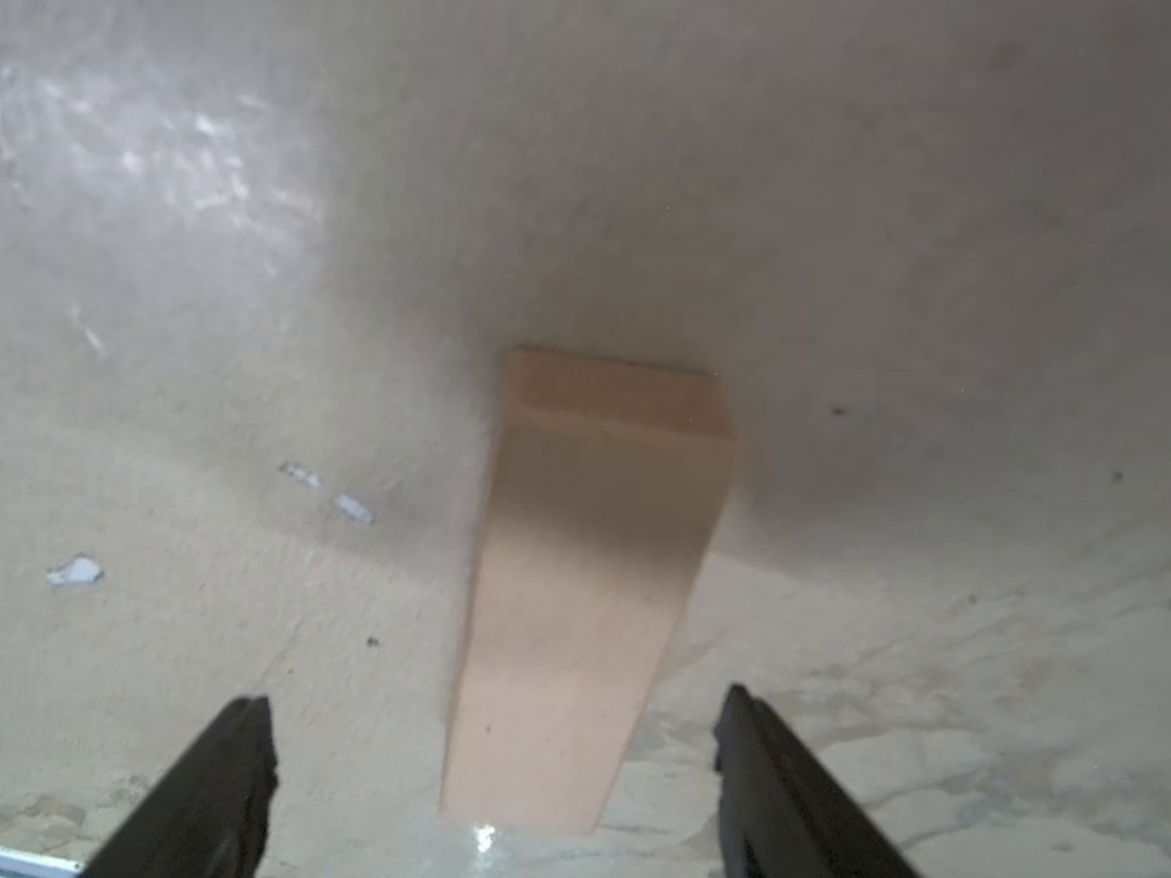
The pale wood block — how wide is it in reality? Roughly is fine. 3cm
